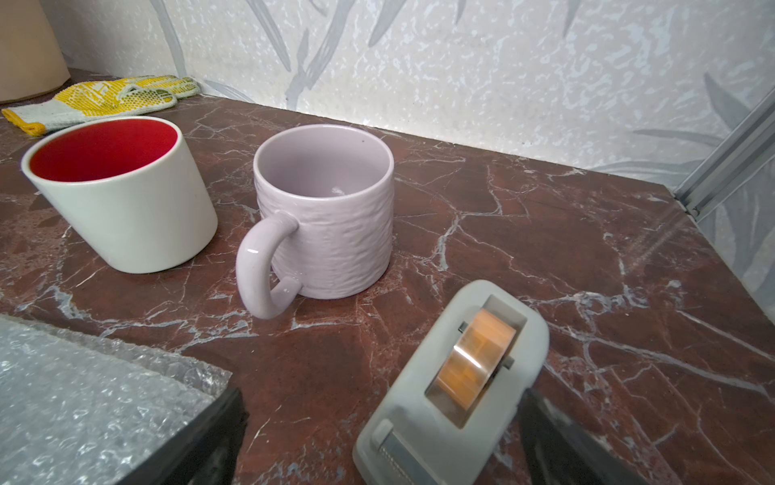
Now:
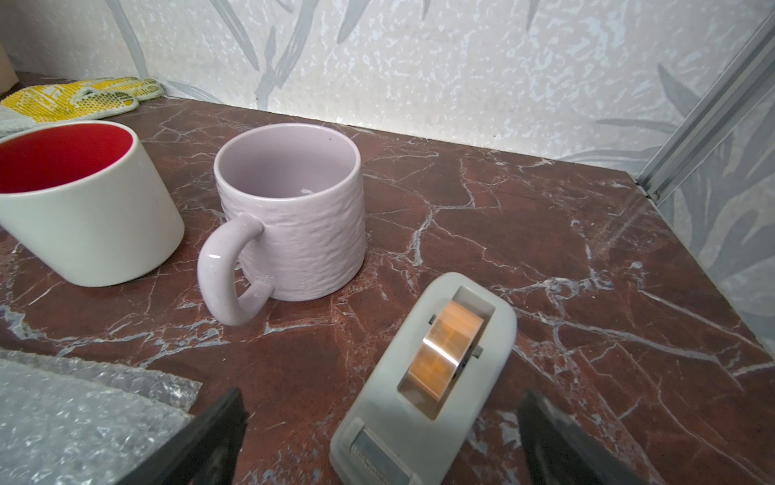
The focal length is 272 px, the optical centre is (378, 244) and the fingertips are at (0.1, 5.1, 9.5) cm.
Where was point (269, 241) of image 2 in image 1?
[302, 239]
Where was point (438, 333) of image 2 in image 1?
[470, 341]
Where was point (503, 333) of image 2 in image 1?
[535, 346]
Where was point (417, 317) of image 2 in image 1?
[446, 323]
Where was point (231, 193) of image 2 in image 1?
[269, 191]
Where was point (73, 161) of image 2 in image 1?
[123, 154]
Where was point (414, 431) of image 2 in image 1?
[442, 438]
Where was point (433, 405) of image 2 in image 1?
[462, 413]
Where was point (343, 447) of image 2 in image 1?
[370, 447]
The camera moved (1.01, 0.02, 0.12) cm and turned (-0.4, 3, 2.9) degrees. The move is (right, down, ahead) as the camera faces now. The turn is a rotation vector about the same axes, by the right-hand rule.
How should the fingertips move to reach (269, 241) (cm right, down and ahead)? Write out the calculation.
Match in image 1: (302, 239)
Lens distortion: small
With the camera's turn undone = (302, 239) rotated by (0.4, -3, -2.9) degrees = (286, 241)
Shift in x = 286 - 269 = 17 px
Pixels from centre = 286 - 378 = -92 px
Depth = (focal length * move right - pixels from centre * move ahead) / shift = (272 * 1.01 - (-92) * 0.12) / 17 = (274.72 - (-11.04)) / 17 = 285.76 / 17 = 16.8 cm
Right of the camera = (x - centre x) * depth / focal length = (269 - 378) * 16.8 / 272 = -6.7 cm
Down from the camera = (y - centre y) * depth / focal length = (241 - 244) * 16.8 / 272 = -0.2 cm
Offset = (right, down, depth) - fingertips = (-6.7, -0.2, 16.8) - (0.1, 5.1, 9.5) = (-6.8, -5.3, 7.3) cm
Between the fingers? no
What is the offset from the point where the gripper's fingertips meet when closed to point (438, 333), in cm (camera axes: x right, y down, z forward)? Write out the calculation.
Match in image 1: (470, 341)
Lens distortion: small
With the camera's turn undone = (470, 341) rotated by (0.4, -3, -2.9) degrees = (459, 333)
Shift in x = 459 - 438 = 21 px
Pixels from centre = 459 - 378 = 81 px
Depth = (focal length * move right - pixels from centre * move ahead) / shift = (272 * 1.01 - 81 * 0.12) / 21 = (274.72 - 9.72) / 21 = 265 / 21 = 12.6 cm
Right of the camera: about 2.8 cm
Down from the camera: about 3.8 cm
Offset = (right, down, depth) - fingertips = (2.8, 3.8, 12.6) - (0.1, 5.1, 9.5) = (2.7, -1.3, 3.1) cm
Between the fingers? no
